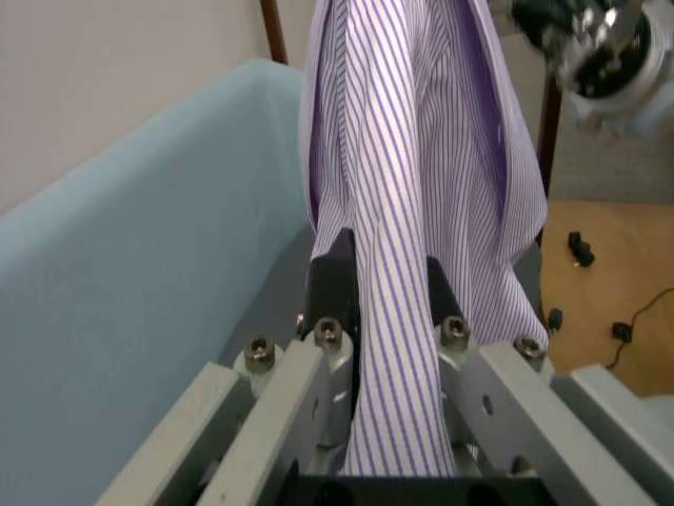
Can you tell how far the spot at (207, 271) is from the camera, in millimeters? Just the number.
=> 746
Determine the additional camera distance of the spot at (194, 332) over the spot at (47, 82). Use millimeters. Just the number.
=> 184
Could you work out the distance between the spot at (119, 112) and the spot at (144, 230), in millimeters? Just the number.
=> 177
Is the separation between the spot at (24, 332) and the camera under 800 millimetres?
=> yep
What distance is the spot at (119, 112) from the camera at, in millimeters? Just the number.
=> 633
